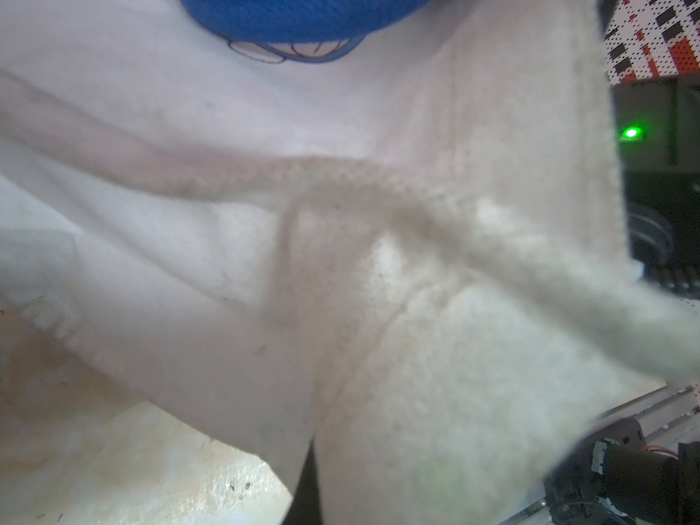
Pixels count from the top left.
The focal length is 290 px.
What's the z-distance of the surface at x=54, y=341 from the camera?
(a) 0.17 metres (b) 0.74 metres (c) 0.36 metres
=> a
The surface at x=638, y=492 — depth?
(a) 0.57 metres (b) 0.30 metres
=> b
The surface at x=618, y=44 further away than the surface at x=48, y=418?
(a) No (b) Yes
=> b
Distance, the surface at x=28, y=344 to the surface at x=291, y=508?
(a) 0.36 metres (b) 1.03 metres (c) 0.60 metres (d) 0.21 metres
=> d
